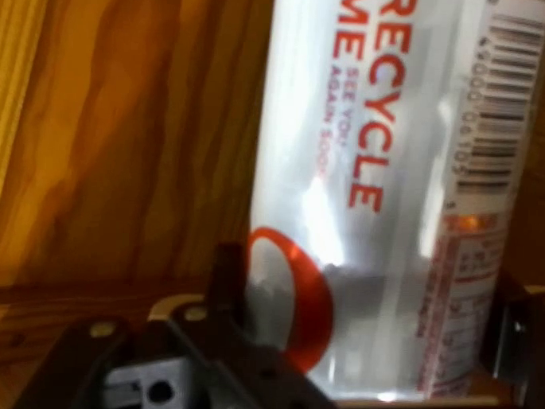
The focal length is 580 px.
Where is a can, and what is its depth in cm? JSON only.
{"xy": [416, 8], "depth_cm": 10.6}
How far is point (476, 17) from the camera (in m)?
0.106
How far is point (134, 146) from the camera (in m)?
0.339
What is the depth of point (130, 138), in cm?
33.6
